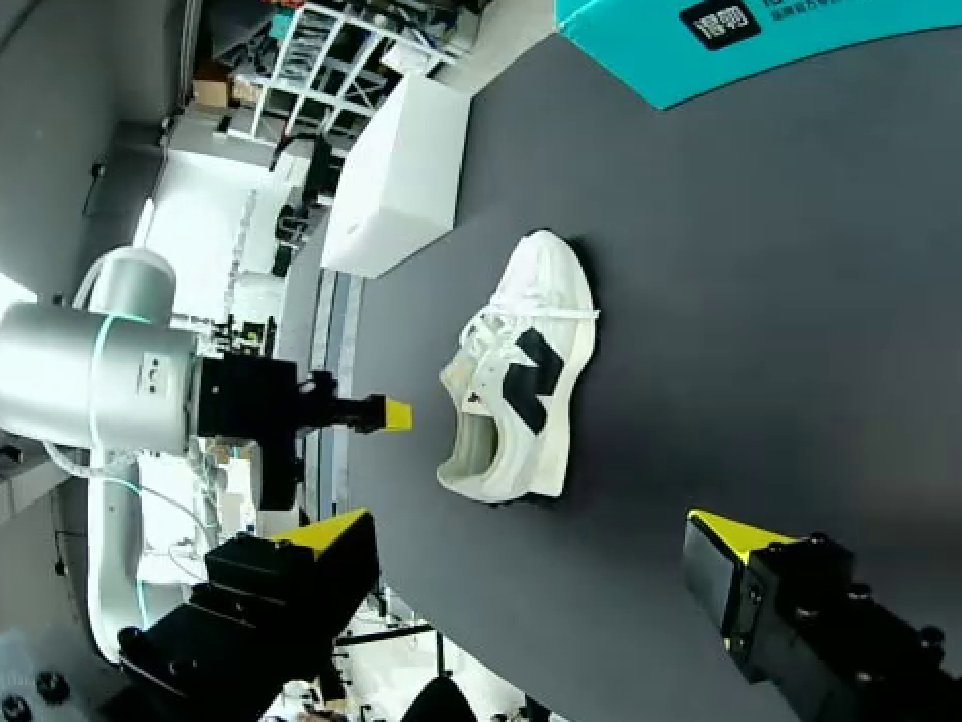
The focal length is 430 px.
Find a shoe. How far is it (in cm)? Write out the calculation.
Location: (517, 364)
Edge pixels: (487, 500), (546, 230)
Apparent size = √((546 − 487)² + (500 − 230)²) = 276 px
Actual size ≈ 27.9 cm
Distance from the camera = focal length × actual size / apparent size = 430 × 27.9 / 276 = 43.5 cm
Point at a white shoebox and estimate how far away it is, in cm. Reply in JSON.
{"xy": [394, 204], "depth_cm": 62.2}
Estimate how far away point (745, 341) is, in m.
0.312
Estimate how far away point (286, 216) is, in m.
3.112
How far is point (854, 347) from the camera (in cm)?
24.3
